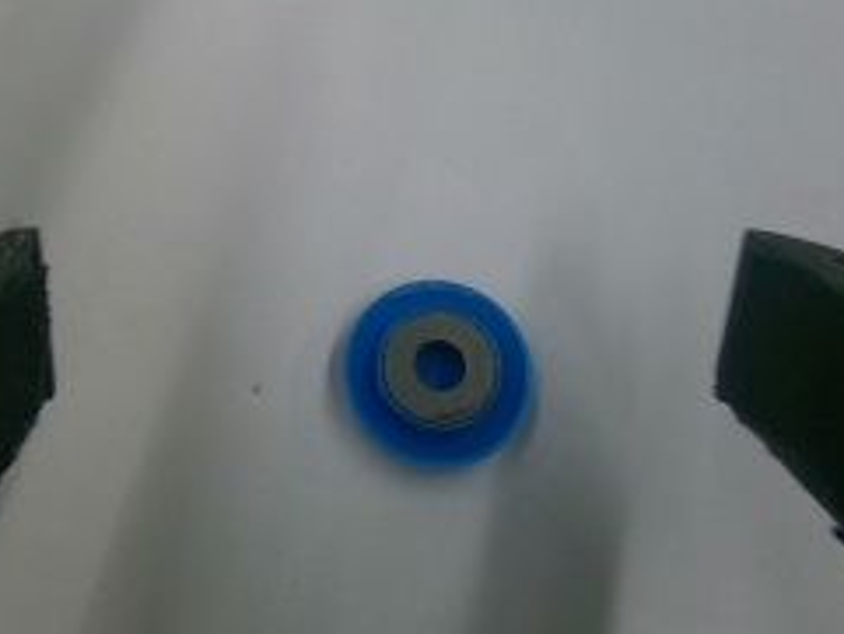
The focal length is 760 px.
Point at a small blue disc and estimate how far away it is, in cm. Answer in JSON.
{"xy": [439, 380], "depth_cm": 12.0}
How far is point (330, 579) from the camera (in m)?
0.114
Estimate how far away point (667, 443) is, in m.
0.122
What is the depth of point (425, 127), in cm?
14.6
